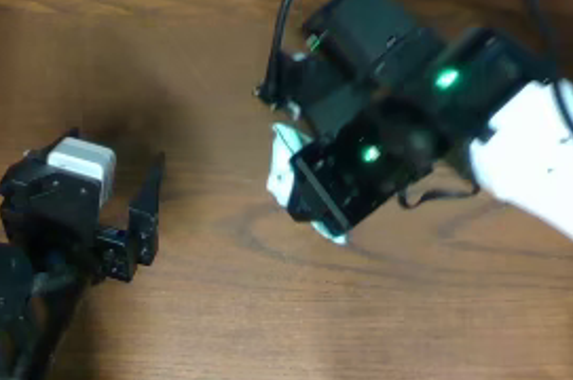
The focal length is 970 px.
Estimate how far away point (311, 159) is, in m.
0.670
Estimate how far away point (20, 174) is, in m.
0.727
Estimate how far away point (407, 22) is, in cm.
60.1
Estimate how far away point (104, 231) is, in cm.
70.9
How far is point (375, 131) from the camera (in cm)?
65.1
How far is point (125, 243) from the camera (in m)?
0.706
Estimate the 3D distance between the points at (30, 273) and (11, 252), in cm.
2.1
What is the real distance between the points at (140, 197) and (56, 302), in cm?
9.9
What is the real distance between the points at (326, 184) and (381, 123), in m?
0.064
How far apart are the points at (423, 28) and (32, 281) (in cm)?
29.4
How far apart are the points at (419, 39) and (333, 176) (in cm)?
12.9
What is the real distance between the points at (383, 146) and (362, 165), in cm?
2.7
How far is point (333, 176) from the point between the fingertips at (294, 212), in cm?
10.4
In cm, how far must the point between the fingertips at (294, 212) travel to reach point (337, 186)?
10.5
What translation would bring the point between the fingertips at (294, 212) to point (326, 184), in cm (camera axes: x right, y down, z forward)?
2.3, -3.4, -9.9
